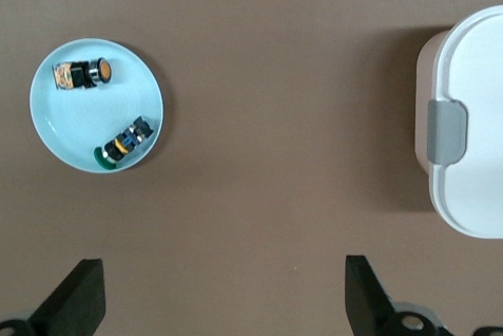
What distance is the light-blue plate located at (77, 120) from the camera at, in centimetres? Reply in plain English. In this image, the depth of the light-blue plate located at (77, 120) is roughly 57.4 cm.
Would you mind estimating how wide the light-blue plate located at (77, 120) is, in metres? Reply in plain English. The width across the light-blue plate located at (77, 120) works out to 0.185 m.
